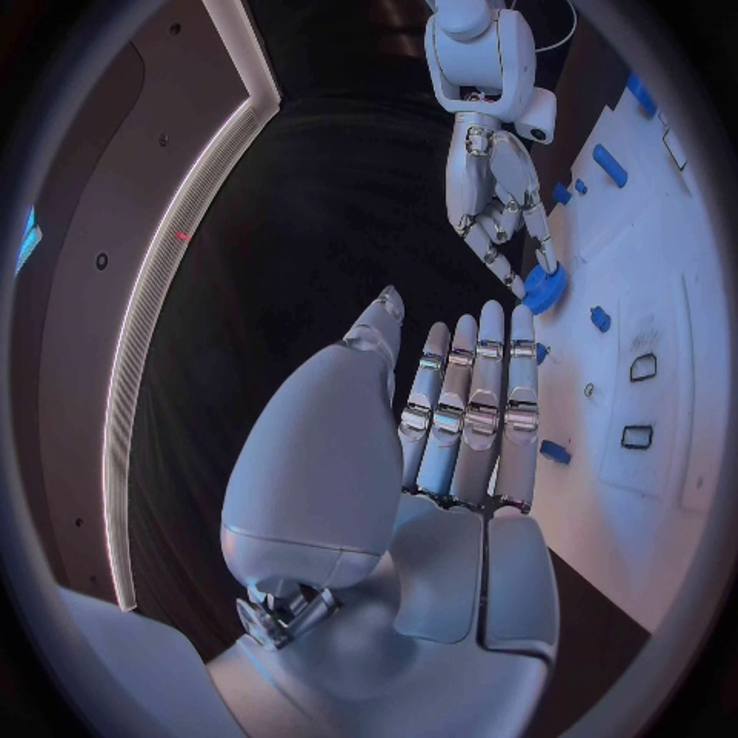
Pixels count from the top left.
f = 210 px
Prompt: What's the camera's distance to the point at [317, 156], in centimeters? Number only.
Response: 73.6

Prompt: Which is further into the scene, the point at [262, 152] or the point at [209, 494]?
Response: point at [262, 152]

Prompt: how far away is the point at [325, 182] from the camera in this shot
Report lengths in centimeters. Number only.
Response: 70.2

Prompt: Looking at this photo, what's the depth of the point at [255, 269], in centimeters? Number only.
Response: 70.9

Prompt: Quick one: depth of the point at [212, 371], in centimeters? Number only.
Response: 69.3

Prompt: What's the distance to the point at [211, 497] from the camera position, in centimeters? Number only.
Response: 63.5

